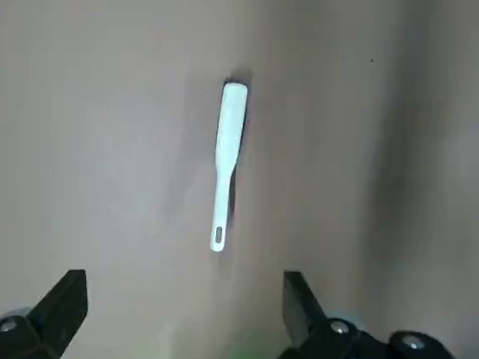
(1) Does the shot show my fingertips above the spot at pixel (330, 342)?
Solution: yes
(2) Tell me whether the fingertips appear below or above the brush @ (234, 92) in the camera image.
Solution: below
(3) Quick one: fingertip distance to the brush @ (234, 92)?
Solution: 411mm
